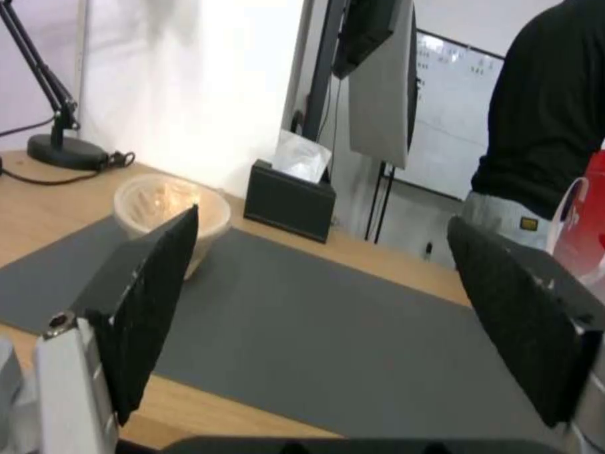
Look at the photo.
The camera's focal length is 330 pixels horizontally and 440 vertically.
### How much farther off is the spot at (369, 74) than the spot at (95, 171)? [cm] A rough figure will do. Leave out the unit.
114

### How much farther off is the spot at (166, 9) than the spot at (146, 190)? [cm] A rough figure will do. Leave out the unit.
32

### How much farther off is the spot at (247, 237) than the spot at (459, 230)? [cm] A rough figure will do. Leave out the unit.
51

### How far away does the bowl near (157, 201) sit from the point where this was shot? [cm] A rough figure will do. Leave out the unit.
48

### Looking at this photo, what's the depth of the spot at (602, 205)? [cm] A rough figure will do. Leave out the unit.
47

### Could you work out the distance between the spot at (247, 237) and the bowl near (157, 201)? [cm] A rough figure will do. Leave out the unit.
19

